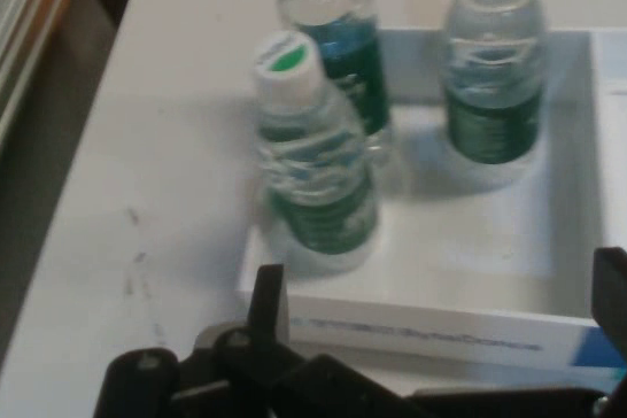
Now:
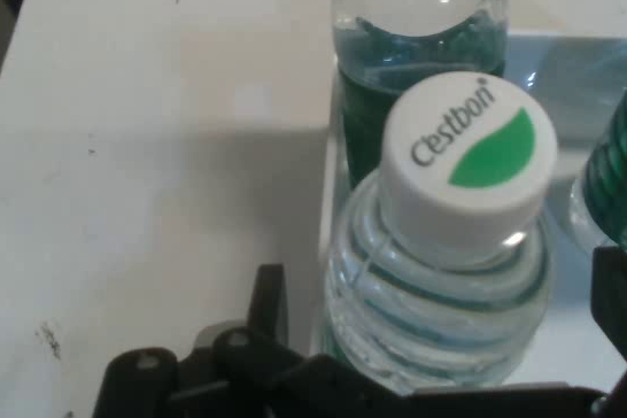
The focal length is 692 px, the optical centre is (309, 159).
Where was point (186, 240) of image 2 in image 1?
[214, 164]
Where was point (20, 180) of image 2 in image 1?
[116, 130]
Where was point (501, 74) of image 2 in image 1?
[376, 49]
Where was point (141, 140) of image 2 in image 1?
[191, 105]
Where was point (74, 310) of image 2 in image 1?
[145, 203]
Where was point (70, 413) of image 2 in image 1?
[140, 258]
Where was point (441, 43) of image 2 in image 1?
[330, 29]
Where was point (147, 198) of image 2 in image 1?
[192, 139]
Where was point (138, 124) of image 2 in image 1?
[189, 96]
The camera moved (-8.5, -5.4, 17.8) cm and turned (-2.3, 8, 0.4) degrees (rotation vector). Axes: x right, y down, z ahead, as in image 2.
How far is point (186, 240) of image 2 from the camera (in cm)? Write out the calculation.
In image 1: (214, 164)
Lens distortion: small
Corrected for the turn = (214, 164) rotated by (2.3, -8, -0.4) degrees = (113, 137)
Shift in y = 137 - 240 = -103 px
Pixels from centre = 137 - 159 = -22 px
Depth = (focal length · move down - pixels from centre · move ahead) / shift = (692 · (-5.4) - (-22) · 17.8) / (-103) = (-3736.8 - (-391.6)) / (-103) = -3345.2 / (-103) = 32.5 cm
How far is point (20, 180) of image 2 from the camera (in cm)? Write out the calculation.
In image 1: (116, 130)
Lens distortion: small
Corrected for the turn = (116, 130) rotated by (2.3, -8, -0.4) degrees = (6, 102)
Shift in y = 102 - 180 = -78 px
Pixels from centre = 102 - 159 = -57 px
Depth = (focal length · move down - pixels from centre · move ahead) / shift = (692 · (-5.4) - (-57) · 17.8) / (-78) = (-3736.8 - (-1014.6)) / (-78) = -2722.2 / (-78) = 34.9 cm
